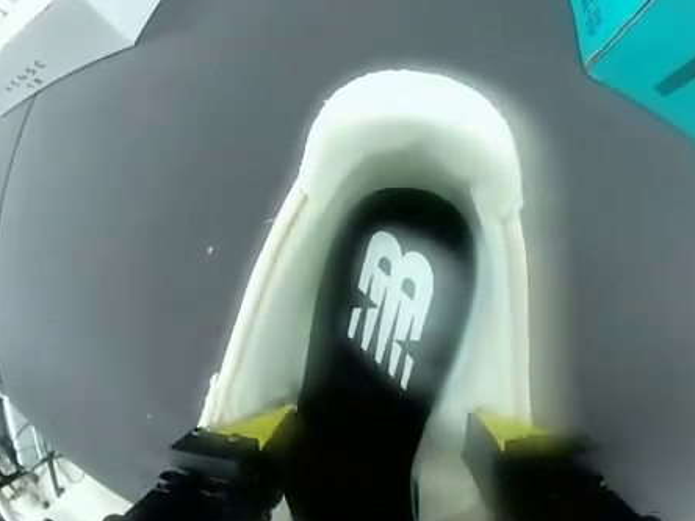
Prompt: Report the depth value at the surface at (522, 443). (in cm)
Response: About 6.8 centimeters

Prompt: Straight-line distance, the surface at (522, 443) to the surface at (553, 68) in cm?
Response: About 22.8 centimeters

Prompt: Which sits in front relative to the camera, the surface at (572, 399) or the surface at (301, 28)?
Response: The surface at (572, 399)

